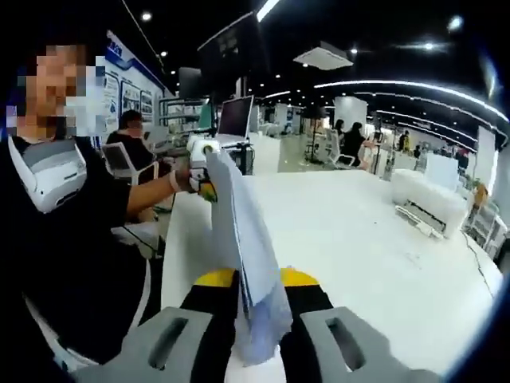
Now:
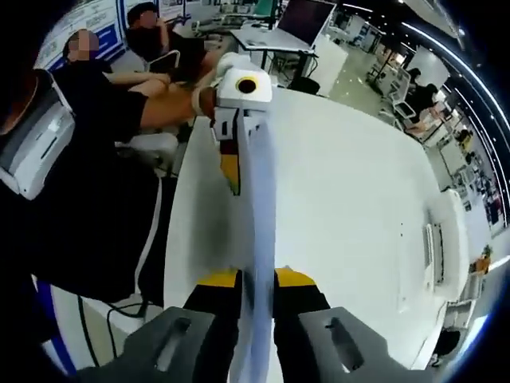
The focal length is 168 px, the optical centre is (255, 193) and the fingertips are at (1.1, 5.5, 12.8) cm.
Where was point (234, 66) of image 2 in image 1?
[198, 140]
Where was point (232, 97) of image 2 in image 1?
[199, 159]
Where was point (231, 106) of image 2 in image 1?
[200, 166]
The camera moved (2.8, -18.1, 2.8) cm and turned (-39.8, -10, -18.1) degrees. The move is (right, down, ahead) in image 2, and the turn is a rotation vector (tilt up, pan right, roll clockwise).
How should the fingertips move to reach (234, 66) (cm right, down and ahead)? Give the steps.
Match in image 1: (198, 140)
Lens distortion: too large to triangulate
Estimated depth ~ 17.3 cm
Right of the camera ~ -2.7 cm
Down from the camera ~ -16.6 cm
From the fingertips = (right, down, depth) - fingertips = (-2.7, -16.6, 17.3) - (1.1, 5.5, 12.8) = (-3.8, -22.1, 4.5) cm
Is that point where the fingertips would close? no
